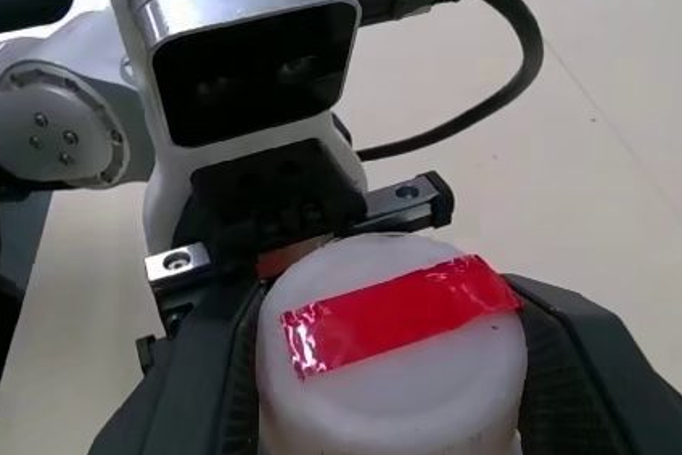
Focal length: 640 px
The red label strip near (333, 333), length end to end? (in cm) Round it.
3 cm
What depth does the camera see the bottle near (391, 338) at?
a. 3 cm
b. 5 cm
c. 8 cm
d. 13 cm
c. 8 cm
